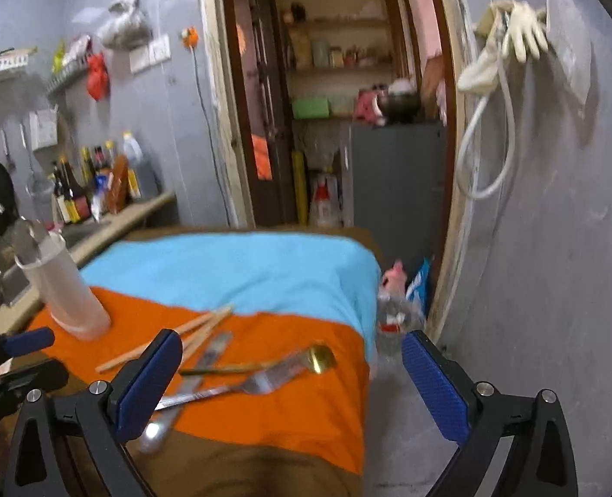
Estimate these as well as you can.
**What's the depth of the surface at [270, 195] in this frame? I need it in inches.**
about 64.3 inches

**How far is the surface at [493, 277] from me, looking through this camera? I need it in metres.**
about 0.699 metres

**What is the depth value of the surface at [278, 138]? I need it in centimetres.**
about 147.4 centimetres

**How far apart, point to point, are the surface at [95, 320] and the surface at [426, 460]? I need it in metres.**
about 0.997 metres

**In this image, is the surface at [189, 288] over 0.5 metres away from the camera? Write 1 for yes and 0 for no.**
0

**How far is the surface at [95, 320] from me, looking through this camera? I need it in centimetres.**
about 25.7 centimetres

